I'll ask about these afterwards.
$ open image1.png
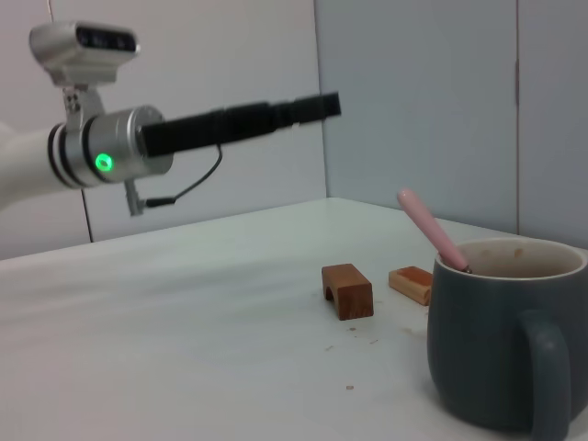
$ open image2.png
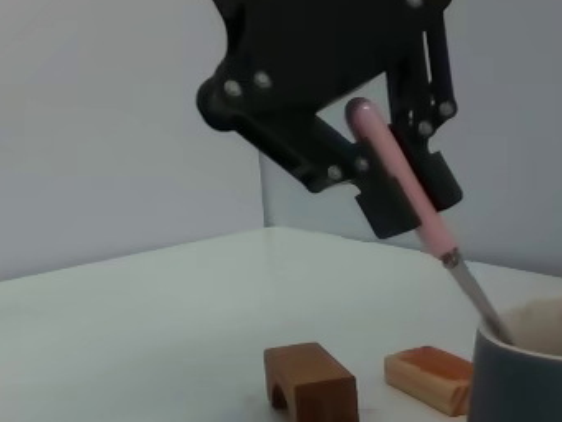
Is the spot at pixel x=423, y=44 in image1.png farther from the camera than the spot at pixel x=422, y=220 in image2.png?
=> Yes.
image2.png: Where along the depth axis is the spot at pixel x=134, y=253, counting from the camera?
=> 0.919 m.
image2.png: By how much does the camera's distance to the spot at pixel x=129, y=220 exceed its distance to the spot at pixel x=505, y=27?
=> 0.191 m.
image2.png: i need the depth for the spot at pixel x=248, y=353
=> 0.600 m.
